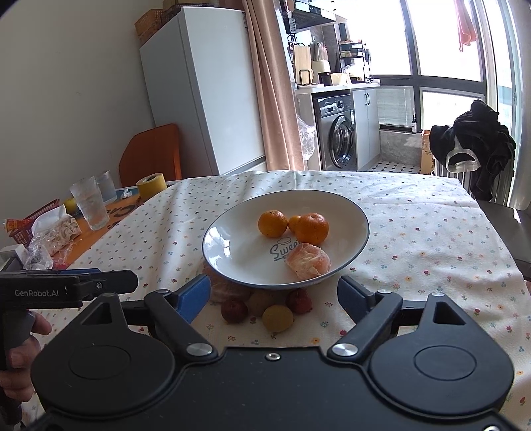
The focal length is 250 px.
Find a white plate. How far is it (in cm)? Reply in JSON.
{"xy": [229, 252], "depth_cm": 32.1}
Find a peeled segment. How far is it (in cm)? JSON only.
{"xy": [309, 260], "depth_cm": 24.4}
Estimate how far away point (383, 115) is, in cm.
249.3
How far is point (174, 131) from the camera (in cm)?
112.6
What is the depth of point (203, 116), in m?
1.013
